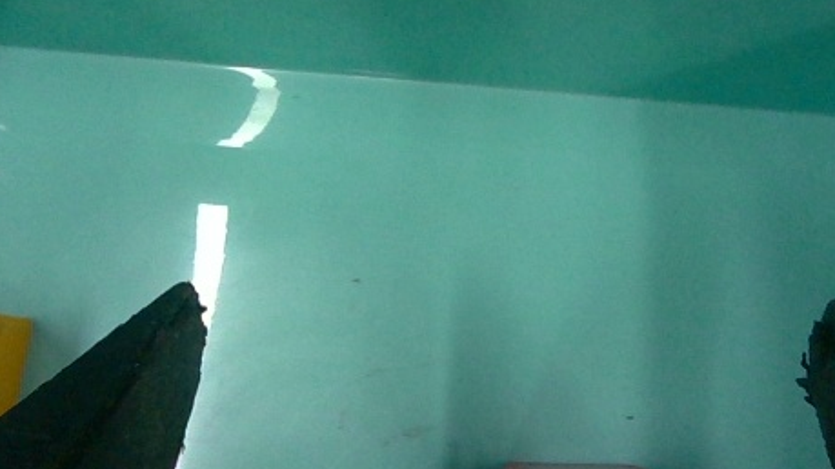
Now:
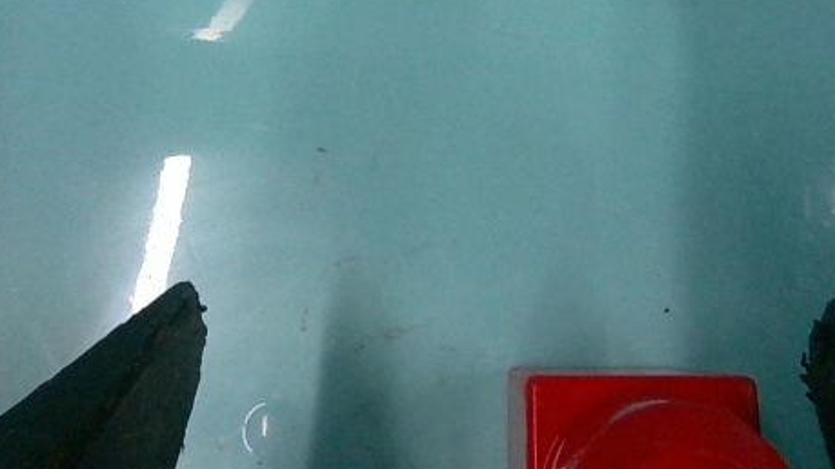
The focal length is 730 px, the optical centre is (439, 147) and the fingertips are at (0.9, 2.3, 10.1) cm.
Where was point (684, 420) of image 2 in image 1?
out of view
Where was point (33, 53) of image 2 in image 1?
[129, 191]
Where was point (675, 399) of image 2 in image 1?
out of view
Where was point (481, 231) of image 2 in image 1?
[482, 349]
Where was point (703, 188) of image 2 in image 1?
[664, 313]
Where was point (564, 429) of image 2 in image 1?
out of view
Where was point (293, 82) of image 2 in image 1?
[334, 223]
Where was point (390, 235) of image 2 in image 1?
[410, 351]
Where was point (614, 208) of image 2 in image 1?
[591, 330]
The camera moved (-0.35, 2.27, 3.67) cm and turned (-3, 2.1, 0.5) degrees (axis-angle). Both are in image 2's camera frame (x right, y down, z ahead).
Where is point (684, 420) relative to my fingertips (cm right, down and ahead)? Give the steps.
Match in image 1: out of view, so can't triangulate
Depth by eye ≈ 8.4 cm
Right of the camera = (x − centre x) × depth ÷ focal length = (684 − 439) × 8.4 ÷ 730 = 2.8 cm
Down from the camera = (y − centre y) × depth ÷ focal length = (420 − 147) × 8.4 ÷ 730 = 3.1 cm
From the fingertips = (right, down, depth) − fingertips = (2.8, 3.1, 8.4) − (0.9, 2.3, 10.1) = (1.9, 0.8, -1.7) cm
Between the fingers? yes
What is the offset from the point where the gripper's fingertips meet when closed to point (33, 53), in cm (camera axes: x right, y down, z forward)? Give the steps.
Match in image 1: (129, 191)
Lens distortion: small
Without the rotation = (129, 191) rotated by (3, -2.1, -0.5) degrees = (98, 156)
Parallax in y = 156 − 53 = 103 px
Pixels from centre = 156 − 147 = 9 px
Depth = (focal length × move down − pixels from centre × move ahead) ÷ parallax = (730 × 2.27 − 9 × 3.67) ÷ 103 = (1657.1 − 33.03) ÷ 103 = 1624.07 ÷ 103 = 15.8 cm
Right of the camera = (x − centre x) × depth ÷ focal length = (33 − 439) × 15.8 ÷ 730 = -8.8 cm
Down from the camera = (y − centre y) × depth ÷ focal length = (53 − 147) × 15.8 ÷ 730 = -2.0 cm
From the fingertips = (right, down, depth) − fingertips = (-8.8, -2.0, 15.8) − (0.9, 2.3, 10.1) = (-9.7, -4.3, 5.7) cm
Between the fingers? no
